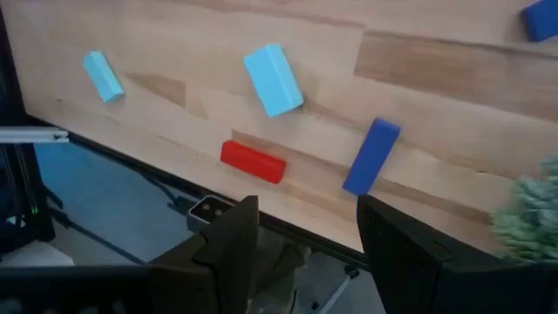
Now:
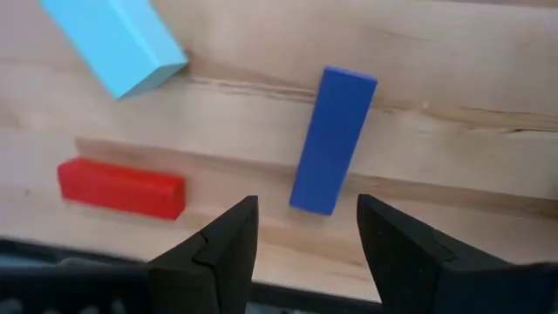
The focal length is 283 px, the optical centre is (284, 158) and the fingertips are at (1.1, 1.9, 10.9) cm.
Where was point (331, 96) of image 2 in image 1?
[375, 133]
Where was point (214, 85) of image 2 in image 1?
[314, 116]
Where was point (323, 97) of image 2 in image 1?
[371, 132]
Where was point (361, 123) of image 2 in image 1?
[388, 150]
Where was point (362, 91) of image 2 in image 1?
[392, 133]
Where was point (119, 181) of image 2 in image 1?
[253, 157]
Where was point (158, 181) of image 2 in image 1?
[272, 162]
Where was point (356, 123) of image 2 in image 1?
[385, 150]
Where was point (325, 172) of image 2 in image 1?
[365, 174]
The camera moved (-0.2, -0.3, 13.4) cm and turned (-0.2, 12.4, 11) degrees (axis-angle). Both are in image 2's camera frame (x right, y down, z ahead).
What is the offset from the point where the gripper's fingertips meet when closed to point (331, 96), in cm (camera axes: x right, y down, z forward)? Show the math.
In image 1: (375, 133)
Lens distortion: small
Corrected for the turn = (375, 133) rotated by (0.2, -12.4, -11) degrees = (305, 123)
Parallax in y = 123 - 96 = 27 px
Pixels from centre = 123 - 158 = -35 px
Depth = (focal length × move down - pixels from centre × move ahead) / parallax = (283 × (-0.3) - (-35) × 13.4) / 27 = (-84.9 - (-469)) / 27 = 384.1 / 27 = 14.2 cm
Right of the camera = (x - centre x) × depth / focal length = (331 - 284) × 14.2 / 283 = 2.4 cm
Down from the camera = (y - centre y) × depth / focal length = (96 - 158) × 14.2 / 283 = -3.1 cm
From the fingertips = (right, down, depth) - fingertips = (2.4, -3.1, 14.2) - (1.1, 1.9, 10.9) = (1.3, -5.0, 3.3) cm
Is that point where the fingertips would close? no
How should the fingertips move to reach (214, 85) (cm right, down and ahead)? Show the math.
In image 1: (314, 116)
Lens distortion: small
Corrected for the turn = (314, 116) rotated by (0.2, -12.4, -11) degrees = (244, 116)
Parallax in y = 116 - 85 = 31 px
Pixels from centre = 116 - 158 = -42 px
Depth = (focal length × move down - pixels from centre × move ahead) / parallax = (283 × (-0.3) - (-42) × 13.4) / 31 = (-84.9 - (-562.8)) / 31 = 477.9 / 31 = 15.4 cm
Right of the camera = (x - centre x) × depth / focal length = (214 - 284) × 15.4 / 283 = -3.8 cm
Down from the camera = (y - centre y) × depth / focal length = (85 - 158) × 15.4 / 283 = -4.0 cm
From the fingertips = (right, down, depth) - fingertips = (-3.8, -4.0, 15.4) - (1.1, 1.9, 10.9) = (-4.9, -5.9, 4.5) cm
Is that point where the fingertips would close? no
